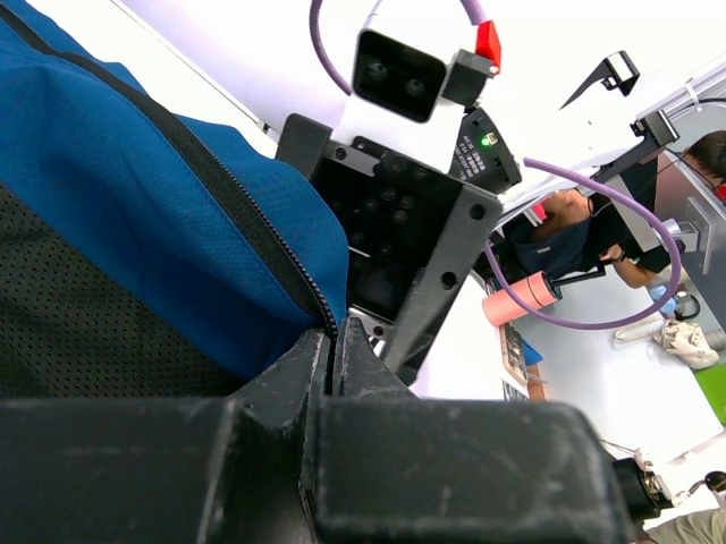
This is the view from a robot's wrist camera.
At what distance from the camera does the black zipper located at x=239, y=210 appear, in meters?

0.139

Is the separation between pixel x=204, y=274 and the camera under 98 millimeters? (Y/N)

N

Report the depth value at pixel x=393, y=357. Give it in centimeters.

18.3

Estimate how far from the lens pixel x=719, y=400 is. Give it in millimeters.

1986

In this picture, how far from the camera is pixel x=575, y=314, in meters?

2.368

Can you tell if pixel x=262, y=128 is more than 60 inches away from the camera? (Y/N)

N

